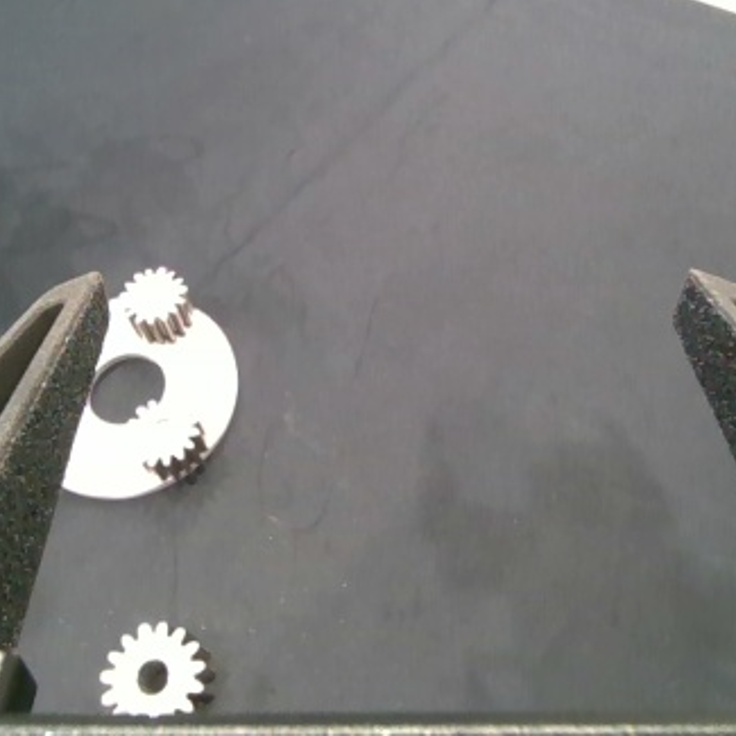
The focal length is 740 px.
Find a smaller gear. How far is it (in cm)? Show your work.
Pixel: (157, 678)
Edge pixels: (107, 670), (209, 670)
Span in the image = 209 - 107 = 102 px
Actual span ≈ 5.1 cm
Depth = focal length · actual span / span in the image = 740 · 5.1 / 102 = 37.0 cm
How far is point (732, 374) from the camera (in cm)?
10.9
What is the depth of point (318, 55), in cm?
61.5
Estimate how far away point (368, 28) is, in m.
0.63
